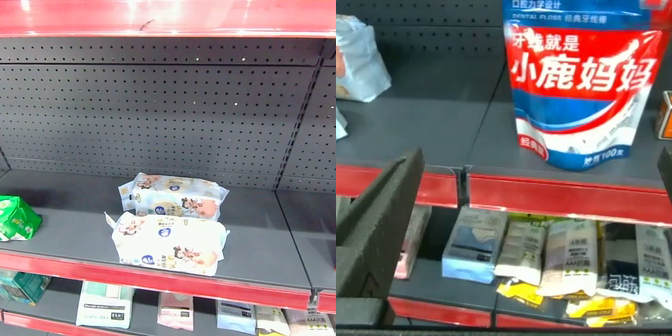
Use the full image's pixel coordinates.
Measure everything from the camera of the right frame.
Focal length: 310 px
camera depth of the pouch seen at 581,79 ... 11 inches
closer: point 581,311 or point 409,242 ... point 581,311
distance between point 588,206 and point 498,318 ... 17 inches
sensor-to-point 551,130 distance ... 12 inches
point 587,250 z distance from camera ... 25 inches
point 498,318 depth from viewpoint ... 25 inches
farther of point 588,206 and point 664,294 ... point 664,294
